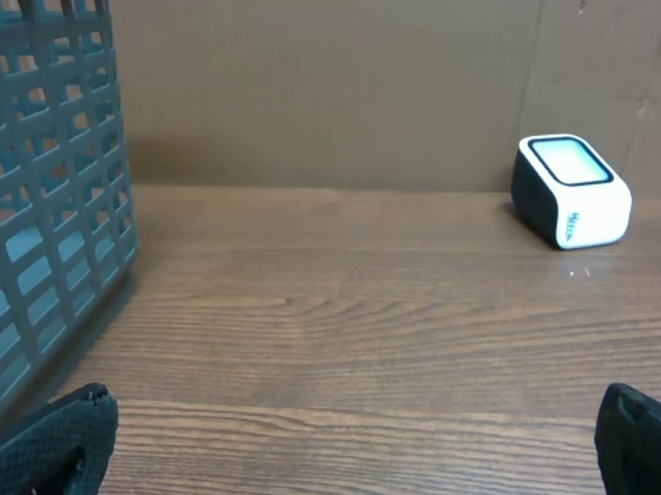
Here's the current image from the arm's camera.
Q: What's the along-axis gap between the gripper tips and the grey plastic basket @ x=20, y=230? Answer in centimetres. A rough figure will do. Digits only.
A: 15
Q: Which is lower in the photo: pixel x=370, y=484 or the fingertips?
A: pixel x=370, y=484
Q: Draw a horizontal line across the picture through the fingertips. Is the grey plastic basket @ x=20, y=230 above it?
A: yes
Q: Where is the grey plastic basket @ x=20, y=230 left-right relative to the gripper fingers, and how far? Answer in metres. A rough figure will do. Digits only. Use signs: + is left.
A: 0.18
